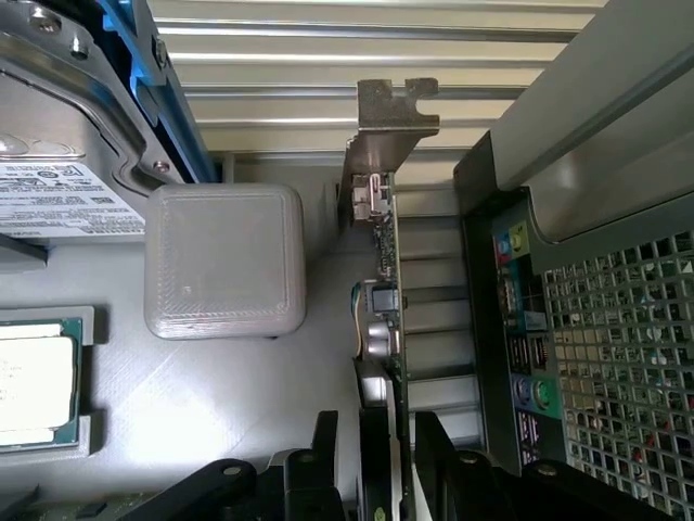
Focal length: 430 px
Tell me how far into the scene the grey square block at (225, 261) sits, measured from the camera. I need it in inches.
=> 2.9 inches from the camera.
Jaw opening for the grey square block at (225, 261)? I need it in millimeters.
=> Something like 28 millimeters.
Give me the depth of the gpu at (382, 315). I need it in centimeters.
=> Estimated at 14.3 centimeters.
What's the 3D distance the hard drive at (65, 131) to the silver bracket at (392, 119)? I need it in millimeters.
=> roughly 76 millimeters
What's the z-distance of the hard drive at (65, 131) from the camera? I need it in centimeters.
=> Approximately 9.9 centimeters.
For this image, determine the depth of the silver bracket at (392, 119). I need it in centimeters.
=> 9.7 centimeters, roughly.
